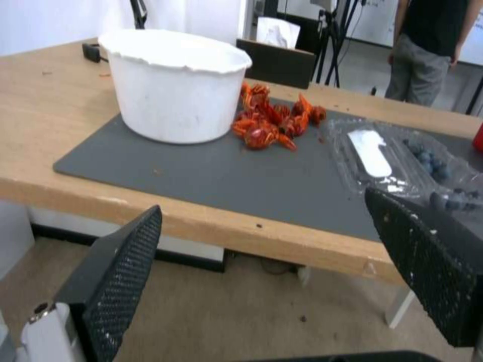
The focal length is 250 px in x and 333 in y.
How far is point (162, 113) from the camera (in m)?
0.328
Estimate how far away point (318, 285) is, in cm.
124.8
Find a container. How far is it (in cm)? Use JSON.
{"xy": [178, 81], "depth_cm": 30.4}
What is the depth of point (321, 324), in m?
1.101
